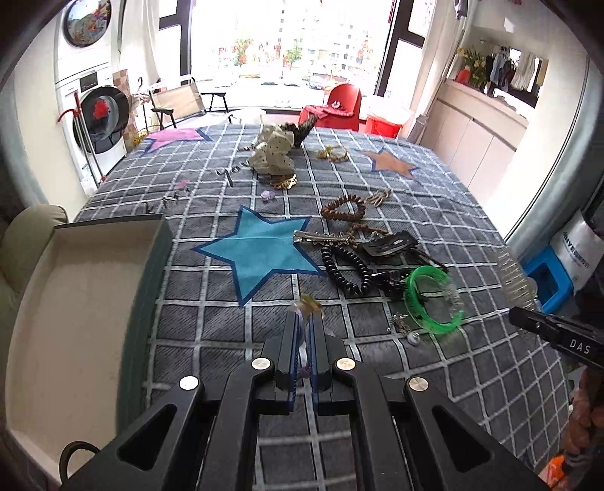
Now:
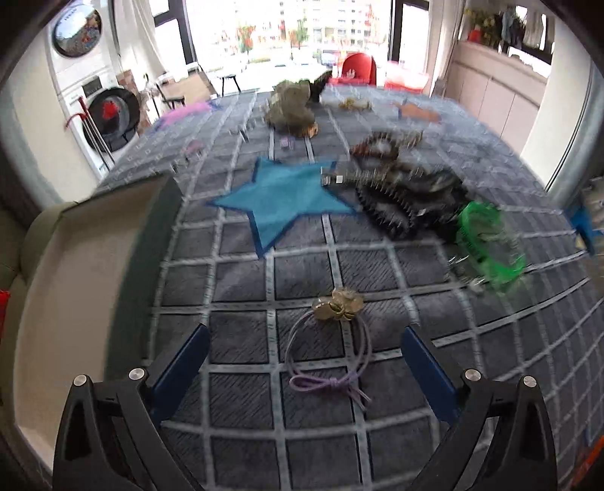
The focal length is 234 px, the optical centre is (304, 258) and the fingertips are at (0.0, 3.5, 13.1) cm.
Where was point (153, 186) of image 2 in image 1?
[149, 226]
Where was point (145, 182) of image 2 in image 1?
[142, 220]
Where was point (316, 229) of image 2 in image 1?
[286, 286]
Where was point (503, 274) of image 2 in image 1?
[439, 328]
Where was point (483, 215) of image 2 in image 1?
[430, 277]
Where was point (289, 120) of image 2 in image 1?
[271, 171]
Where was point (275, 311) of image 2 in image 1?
[252, 351]
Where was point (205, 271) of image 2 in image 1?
[195, 312]
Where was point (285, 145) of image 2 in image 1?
[265, 198]
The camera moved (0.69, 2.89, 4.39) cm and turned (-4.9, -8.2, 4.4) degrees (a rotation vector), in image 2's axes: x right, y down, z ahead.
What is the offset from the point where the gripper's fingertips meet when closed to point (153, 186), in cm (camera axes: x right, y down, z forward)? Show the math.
In image 1: (149, 226)
Lens distortion: large, but it mostly cancels out here
With the camera's turn undone = (149, 226) rotated by (4.9, 8.2, -4.4) degrees = (189, 219)
Disparity in x = 189 - 153 = 36 px
Pixels from centre = 189 - 304 = -115 px
Depth = (focal length * move right - pixels from centre * move ahead) / disparity = (234 * 0.69 - (-115) * 4.39) / 36 = (161.46 - (-504.85)) / 36 = 666.31 / 36 = 18.5 cm
Right of the camera: about -14.8 cm
Down from the camera: about -7.0 cm
Offset = (right, down, depth) - fingertips = (-14.8, -7.0, 18.5) - (0.0, 3.5, 13.1) = (-14.8, -10.5, 5.4) cm
Between the fingers? no
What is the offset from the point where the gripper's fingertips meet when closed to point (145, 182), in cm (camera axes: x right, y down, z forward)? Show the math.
In image 1: (142, 220)
Lens distortion: large, but it mostly cancels out here
With the camera's turn undone = (142, 220) rotated by (4.9, 8.2, -4.4) degrees = (183, 214)
Disparity in x = 183 - 145 = 38 px
Pixels from centre = 183 - 304 = -121 px
Depth = (focal length * move right - pixels from centre * move ahead) / disparity = (234 * 0.69 - (-121) * 4.39) / 38 = (161.46 - (-531.19)) / 38 = 692.65 / 38 = 18.2 cm
Right of the camera: about -15.6 cm
Down from the camera: about -7.5 cm
Offset = (right, down, depth) - fingertips = (-15.6, -7.5, 18.2) - (0.0, 3.5, 13.1) = (-15.6, -11.0, 5.1) cm
Between the fingers? no
